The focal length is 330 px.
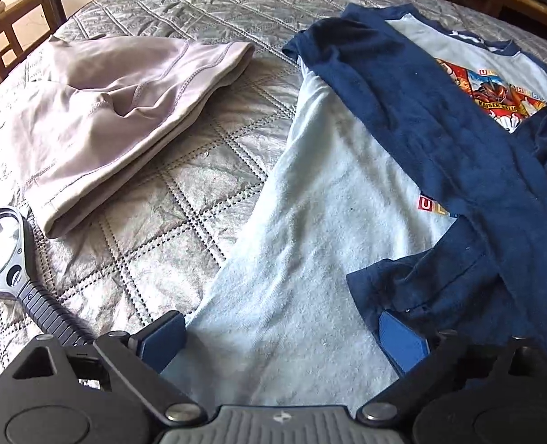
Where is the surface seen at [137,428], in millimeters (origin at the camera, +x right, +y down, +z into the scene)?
(-26, 39, 51)

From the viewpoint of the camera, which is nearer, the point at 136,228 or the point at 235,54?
the point at 136,228

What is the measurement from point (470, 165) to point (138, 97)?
0.228 m

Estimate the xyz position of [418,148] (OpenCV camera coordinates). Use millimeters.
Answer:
(89, -46, 189)

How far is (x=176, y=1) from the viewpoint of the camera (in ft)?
1.189

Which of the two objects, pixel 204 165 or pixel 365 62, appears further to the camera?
pixel 365 62

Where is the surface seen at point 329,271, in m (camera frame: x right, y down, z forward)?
(0.026, 0.022, 0.151)

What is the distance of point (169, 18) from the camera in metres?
0.326

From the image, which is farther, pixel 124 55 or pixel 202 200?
pixel 124 55

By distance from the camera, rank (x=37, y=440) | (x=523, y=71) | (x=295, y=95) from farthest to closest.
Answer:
(x=523, y=71), (x=295, y=95), (x=37, y=440)

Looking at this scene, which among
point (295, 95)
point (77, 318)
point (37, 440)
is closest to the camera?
point (37, 440)

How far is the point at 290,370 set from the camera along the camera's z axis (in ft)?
0.417

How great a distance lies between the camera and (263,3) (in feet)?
1.110

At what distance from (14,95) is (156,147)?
0.263 metres

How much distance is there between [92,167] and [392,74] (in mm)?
229

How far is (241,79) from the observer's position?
24.2 centimetres

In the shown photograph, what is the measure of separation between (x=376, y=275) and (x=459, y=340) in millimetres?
56

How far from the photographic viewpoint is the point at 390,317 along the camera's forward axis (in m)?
0.121

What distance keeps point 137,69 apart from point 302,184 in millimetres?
191

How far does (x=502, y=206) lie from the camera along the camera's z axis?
6.21 inches

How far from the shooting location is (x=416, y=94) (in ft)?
0.724

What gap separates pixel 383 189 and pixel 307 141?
5.0 cm

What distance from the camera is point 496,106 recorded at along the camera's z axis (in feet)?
0.721
